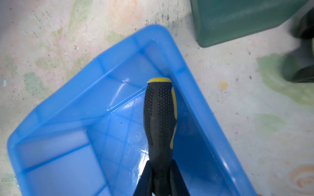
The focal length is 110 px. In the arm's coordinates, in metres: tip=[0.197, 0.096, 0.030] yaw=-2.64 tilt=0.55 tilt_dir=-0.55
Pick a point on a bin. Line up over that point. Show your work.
Bin: pixel (51, 108)
Where the gripper would land: (163, 154)
Error right in the picture ≈ -0.054 m
Error up in the picture ≈ 0.047 m
Picture right, in the arm's axes = (cos(yaw), sin(yaw)) = (cos(-2.64), sin(-2.64)) = (-0.877, -0.481)
Picture up, in the arm's axes = (-sin(yaw), cos(yaw)) = (0.481, -0.877)
Move = error right × picture right + error up × picture up = -0.054 × (-0.877, -0.481) + 0.047 × (0.481, -0.877) = (0.070, -0.015) m
Target = tip + move = (0.197, 0.096) + (0.070, -0.015) = (0.267, 0.081) m
Length of the move = √(0.070² + (-0.015)²) = 0.072 m
Already lined up (within 0.02 m)? 0.072 ≥ 0.02, so no
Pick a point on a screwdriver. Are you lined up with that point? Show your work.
Screwdriver: pixel (159, 118)
Where the gripper would land: (163, 154)
Error right in the picture ≈ 0.010 m, after correcting for the viewing angle (in raw pixels, the point is left of the landing spot)
Error up in the picture ≈ 0.041 m
Picture right, in the arm's axes = (cos(yaw), sin(yaw)) = (cos(-2.64), sin(-2.64)) = (-0.877, -0.481)
Picture up, in the arm's axes = (-sin(yaw), cos(yaw)) = (0.481, -0.877)
Move = error right × picture right + error up × picture up = 0.010 × (-0.877, -0.481) + 0.041 × (0.481, -0.877) = (0.011, -0.041) m
Target = tip + move = (0.197, 0.096) + (0.011, -0.041) = (0.208, 0.055) m
Length of the move = √(0.011² + (-0.041)²) = 0.042 m
Lined up (within 0.02 m)? 0.042 ≥ 0.02, so no
